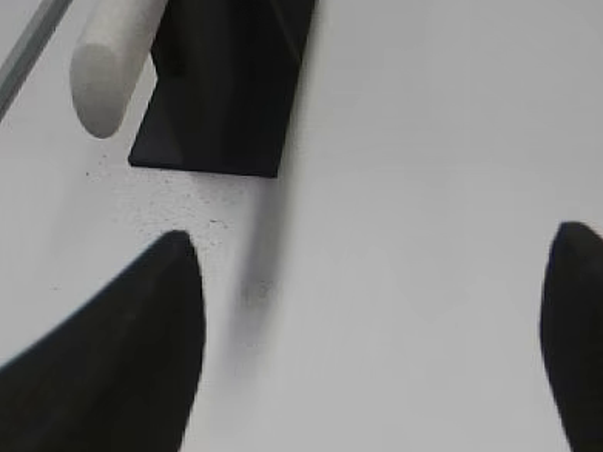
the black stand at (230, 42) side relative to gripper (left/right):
Left
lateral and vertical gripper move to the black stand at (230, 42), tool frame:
0.071 meters left; 0.047 meters down
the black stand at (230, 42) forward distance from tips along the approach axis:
0.274 meters
